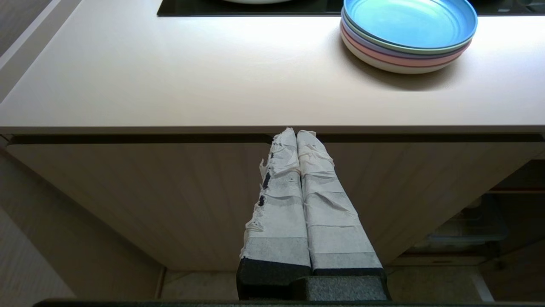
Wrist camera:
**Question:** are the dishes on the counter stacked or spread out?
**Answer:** stacked up

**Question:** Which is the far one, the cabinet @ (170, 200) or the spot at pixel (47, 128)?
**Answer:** the cabinet @ (170, 200)

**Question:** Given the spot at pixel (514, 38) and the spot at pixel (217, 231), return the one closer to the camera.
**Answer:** the spot at pixel (514, 38)

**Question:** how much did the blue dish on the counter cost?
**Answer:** i can't tell the price of it from a photo.

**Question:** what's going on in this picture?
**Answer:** a gripper with fingers wrapped in worn white tape is pointing at the edge of a pale counter, with some colourful dishes on top and wooden panels below.

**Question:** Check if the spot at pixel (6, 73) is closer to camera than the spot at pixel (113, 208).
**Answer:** yes

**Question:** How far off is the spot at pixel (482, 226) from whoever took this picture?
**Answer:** about 98.2 centimetres

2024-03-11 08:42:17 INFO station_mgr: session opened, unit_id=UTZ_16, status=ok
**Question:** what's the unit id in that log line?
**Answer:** UTZ_16

